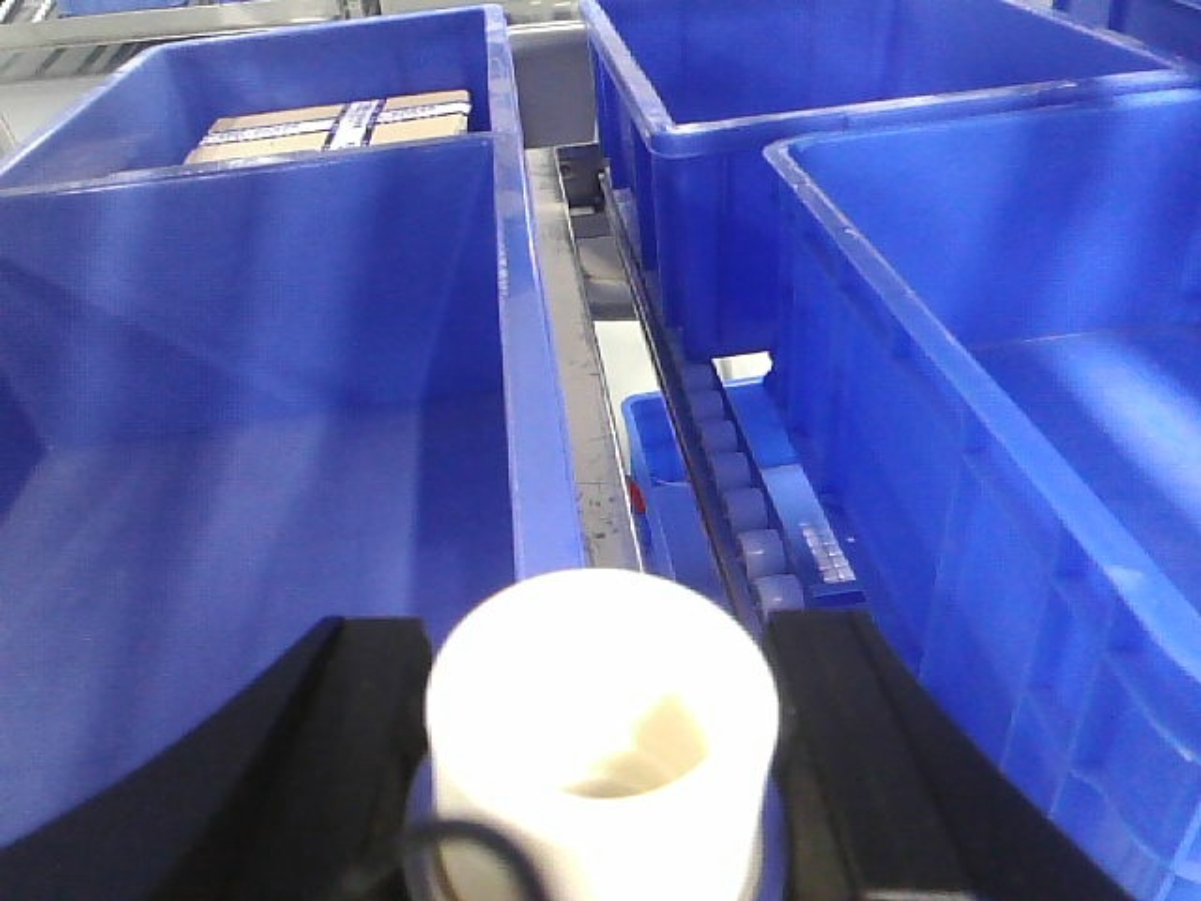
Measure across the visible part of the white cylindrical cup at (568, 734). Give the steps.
Actual size ≈ 3.3 cm
Opposite edges: (428, 734), (777, 734)
Size in the image = 777 - 428 = 349 px
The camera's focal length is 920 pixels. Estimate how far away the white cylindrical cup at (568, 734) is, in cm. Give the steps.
Depth = focal length * actual size / size in the image = 920 * 3.3 / 349 = 8.7 cm
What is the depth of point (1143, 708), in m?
0.240
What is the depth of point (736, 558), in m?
0.489
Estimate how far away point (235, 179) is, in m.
0.531
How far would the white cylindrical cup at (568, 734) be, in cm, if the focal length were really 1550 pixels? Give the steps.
Depth = focal length * actual size / size in the image = 1550 * 3.3 / 349 = 14.7 cm
